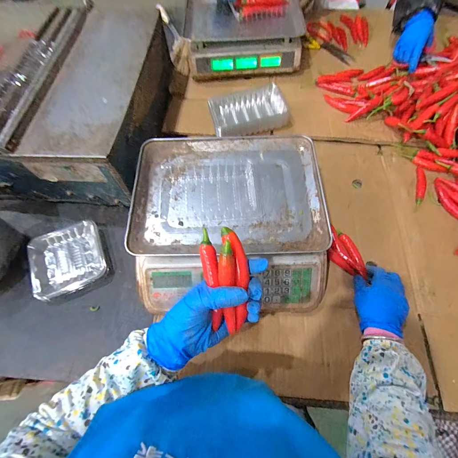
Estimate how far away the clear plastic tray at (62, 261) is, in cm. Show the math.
Endpoints: (30, 273), (103, 248)
True span: about 16.1 cm
Apparent span = sqrt((103 - 30)^2 + (273 - 248)^2) = 77 px
Focal length: about 250 px
Distance from the camera = focal length * true span / apparent span = 250 * 16.1 / 77 = 52.3 cm
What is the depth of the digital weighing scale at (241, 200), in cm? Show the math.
Endpoints: (126, 226), (330, 226)
True span: about 38.0 cm
Apparent span = 330 - 126 = 204 px
Distance from the camera = focal length * true span / apparent span = 250 * 38.0 / 204 = 46.6 cm
